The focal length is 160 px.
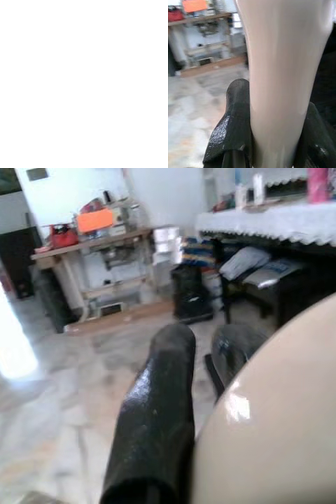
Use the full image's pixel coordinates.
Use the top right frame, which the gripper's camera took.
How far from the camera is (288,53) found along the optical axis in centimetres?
5.3

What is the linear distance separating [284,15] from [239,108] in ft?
0.132

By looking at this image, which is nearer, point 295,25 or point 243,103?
point 295,25

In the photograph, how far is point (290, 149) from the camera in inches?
2.50

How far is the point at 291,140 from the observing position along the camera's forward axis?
61mm

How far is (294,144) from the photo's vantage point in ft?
0.208

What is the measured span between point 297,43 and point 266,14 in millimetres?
14

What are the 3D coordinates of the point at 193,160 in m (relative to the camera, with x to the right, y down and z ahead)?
(-0.374, 0.486, 1.021)

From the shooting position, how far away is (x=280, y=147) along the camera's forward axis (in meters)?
0.062

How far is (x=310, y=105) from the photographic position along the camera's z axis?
0.073 m

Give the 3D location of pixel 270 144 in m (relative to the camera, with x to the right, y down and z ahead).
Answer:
(0.007, 0.023, 0.061)

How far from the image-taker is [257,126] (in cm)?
6.0

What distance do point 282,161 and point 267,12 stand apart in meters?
0.057

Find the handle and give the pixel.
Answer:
(279, 71)

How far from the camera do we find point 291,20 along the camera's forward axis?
0.048 meters

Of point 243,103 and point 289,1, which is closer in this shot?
point 289,1

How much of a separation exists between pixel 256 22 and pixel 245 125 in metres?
0.038
